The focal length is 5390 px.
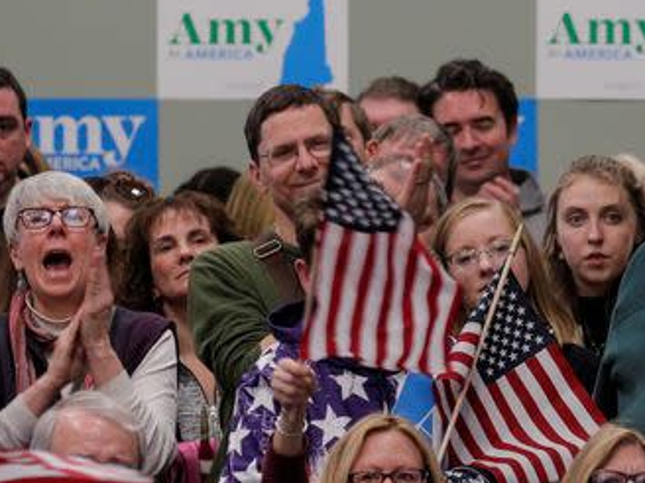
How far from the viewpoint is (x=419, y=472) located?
13.4 meters

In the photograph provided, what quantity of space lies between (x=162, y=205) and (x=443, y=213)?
1099mm

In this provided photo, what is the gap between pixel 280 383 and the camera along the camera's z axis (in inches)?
497

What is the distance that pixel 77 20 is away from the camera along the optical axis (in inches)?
916

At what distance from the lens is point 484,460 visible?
14461 millimetres

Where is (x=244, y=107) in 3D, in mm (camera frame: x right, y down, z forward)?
(-333, -577, 23090)

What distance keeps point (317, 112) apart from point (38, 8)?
736cm

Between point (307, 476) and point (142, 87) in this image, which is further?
point (142, 87)

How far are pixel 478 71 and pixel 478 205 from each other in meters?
2.93

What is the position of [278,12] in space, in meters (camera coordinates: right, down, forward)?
(-0.19, -0.98, 22.97)

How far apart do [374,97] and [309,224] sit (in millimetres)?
4662

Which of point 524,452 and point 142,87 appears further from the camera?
point 142,87

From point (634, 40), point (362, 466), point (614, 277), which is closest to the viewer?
point (362, 466)

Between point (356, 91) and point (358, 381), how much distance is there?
862 cm

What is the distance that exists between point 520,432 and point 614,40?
8418 mm

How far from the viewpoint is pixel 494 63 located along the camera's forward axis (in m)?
23.0

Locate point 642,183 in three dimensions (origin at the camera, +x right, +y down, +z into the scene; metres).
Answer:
(1.00, -0.18, 16.85)

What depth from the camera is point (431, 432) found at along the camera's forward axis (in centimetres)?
1472

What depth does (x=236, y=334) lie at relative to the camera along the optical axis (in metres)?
14.9

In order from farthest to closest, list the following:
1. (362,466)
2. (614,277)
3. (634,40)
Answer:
1. (634,40)
2. (614,277)
3. (362,466)

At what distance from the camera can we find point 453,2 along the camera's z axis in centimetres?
2306

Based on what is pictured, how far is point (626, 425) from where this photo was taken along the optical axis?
14.0m

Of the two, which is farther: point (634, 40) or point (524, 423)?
point (634, 40)
